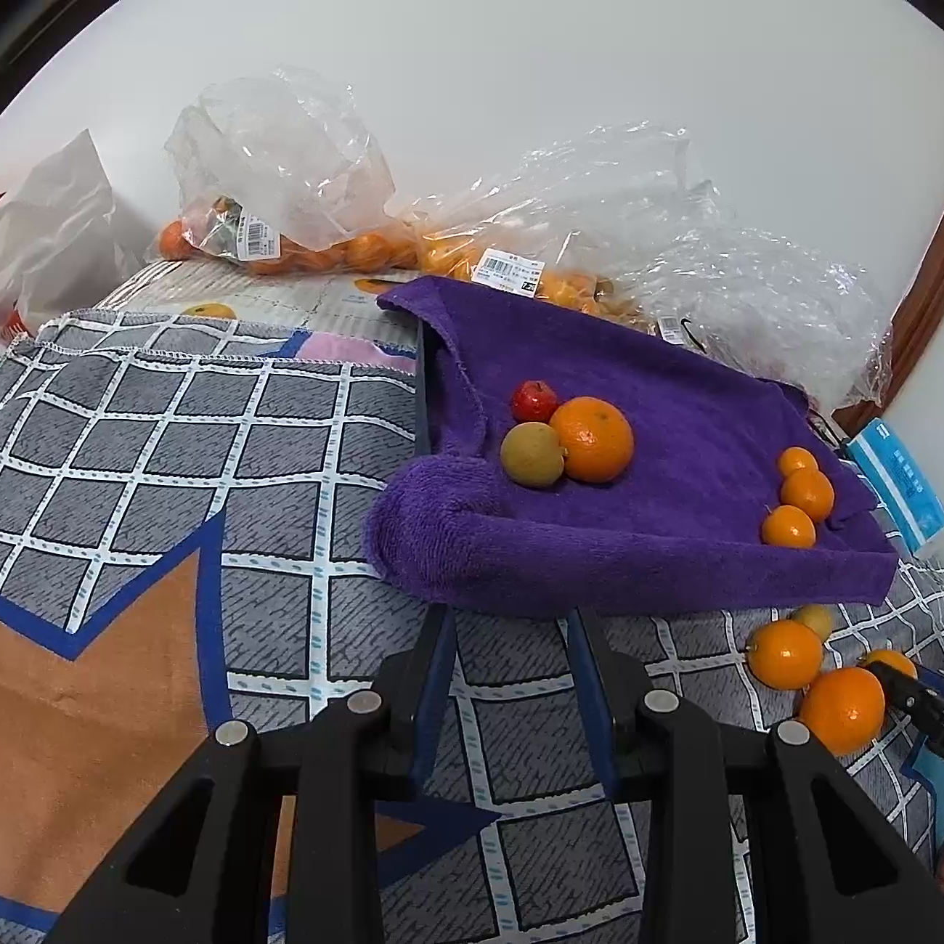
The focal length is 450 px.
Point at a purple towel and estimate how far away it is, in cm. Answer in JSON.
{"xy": [664, 494], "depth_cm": 22.7}
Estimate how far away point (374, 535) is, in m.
0.13
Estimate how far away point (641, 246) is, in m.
0.36
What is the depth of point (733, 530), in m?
0.23
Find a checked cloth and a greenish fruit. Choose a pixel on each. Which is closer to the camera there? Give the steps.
Checked cloth: pixel (156, 451), depth ≈ 13.9 cm
Greenish fruit: pixel (531, 454), depth ≈ 17.9 cm
Depths: 13.9 < 17.9
Closer: checked cloth
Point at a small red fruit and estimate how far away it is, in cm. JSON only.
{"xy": [535, 401], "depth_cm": 21.5}
